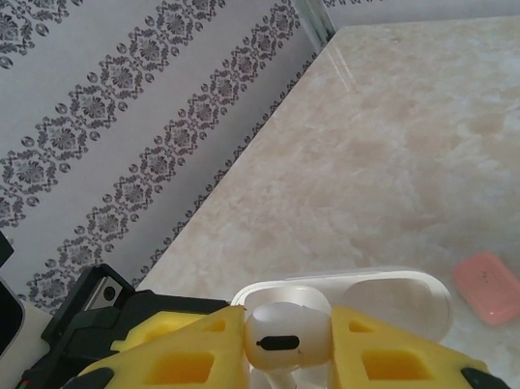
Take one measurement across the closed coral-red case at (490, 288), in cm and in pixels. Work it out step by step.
Actual size ~ 4.6 cm
Edge pixels: (471, 307), (510, 270)
Apparent size = sqrt((510 - 471)**2 + (307 - 270)**2) = 54 px
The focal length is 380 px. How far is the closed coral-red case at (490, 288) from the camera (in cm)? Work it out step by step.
Depth = focal length * actual size / apparent size = 380 * 4.6 / 54 = 32.4 cm
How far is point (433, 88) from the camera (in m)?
0.518
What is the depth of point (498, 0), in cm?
53.5
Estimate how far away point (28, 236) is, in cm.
51.5
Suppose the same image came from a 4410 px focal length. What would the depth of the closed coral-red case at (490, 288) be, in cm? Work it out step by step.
Depth = focal length * actual size / apparent size = 4410 * 4.6 / 54 = 375.7 cm
